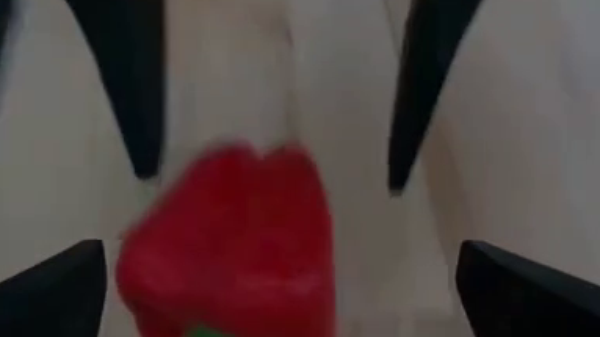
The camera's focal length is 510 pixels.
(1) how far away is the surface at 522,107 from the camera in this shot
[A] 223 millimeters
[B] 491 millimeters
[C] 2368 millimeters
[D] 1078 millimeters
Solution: A
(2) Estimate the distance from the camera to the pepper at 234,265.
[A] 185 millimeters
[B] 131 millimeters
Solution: B
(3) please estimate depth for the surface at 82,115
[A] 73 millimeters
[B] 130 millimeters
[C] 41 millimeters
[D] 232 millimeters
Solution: D
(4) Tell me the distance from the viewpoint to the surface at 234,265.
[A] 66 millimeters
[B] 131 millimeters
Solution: B
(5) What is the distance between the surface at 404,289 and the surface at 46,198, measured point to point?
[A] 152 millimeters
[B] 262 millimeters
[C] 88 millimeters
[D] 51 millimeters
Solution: A
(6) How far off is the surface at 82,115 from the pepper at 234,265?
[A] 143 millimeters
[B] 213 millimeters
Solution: A
